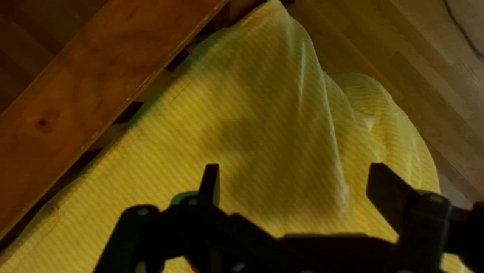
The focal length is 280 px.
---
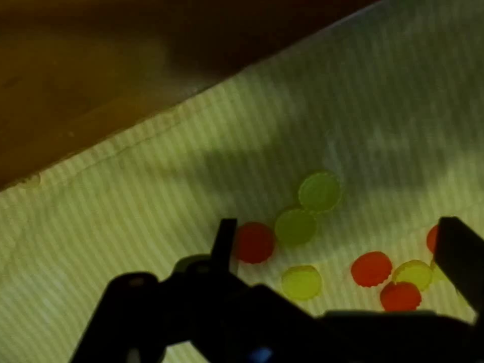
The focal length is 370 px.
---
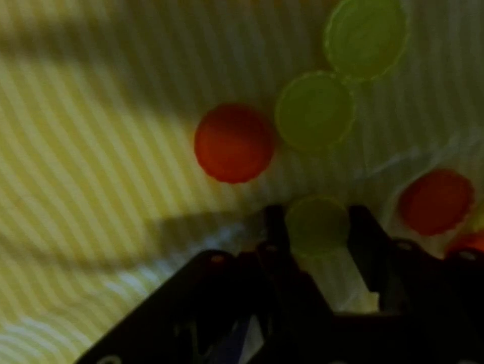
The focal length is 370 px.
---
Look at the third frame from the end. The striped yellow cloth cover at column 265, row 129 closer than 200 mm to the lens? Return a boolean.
False
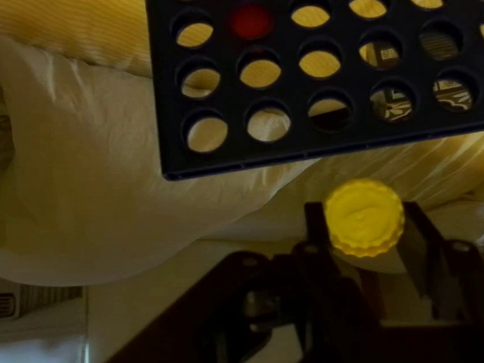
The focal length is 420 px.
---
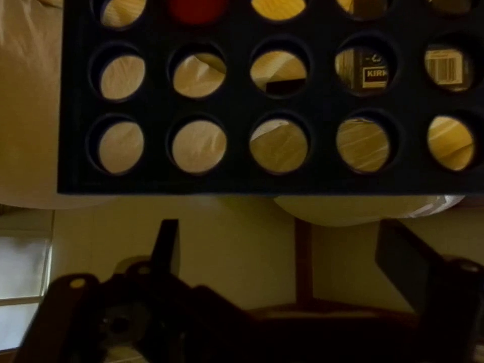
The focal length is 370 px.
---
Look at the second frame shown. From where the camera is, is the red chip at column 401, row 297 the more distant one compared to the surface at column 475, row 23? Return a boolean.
True
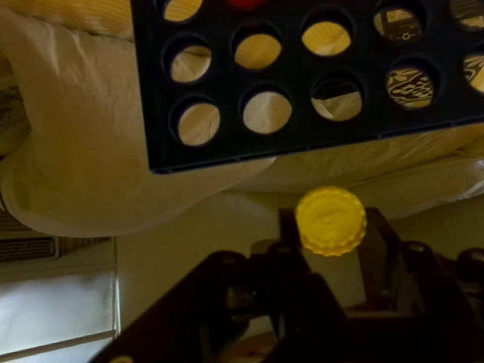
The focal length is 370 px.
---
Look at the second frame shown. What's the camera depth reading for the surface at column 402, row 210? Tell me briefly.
That's 257 mm.
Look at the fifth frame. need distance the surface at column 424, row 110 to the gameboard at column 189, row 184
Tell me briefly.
About 98 mm apart.
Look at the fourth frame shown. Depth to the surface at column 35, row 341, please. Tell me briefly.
1208 mm.
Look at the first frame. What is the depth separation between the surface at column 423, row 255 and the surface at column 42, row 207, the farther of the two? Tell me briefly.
Roughly 262 mm farther from the camera.
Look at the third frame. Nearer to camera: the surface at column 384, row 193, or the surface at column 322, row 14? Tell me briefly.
Looks like the surface at column 322, row 14.
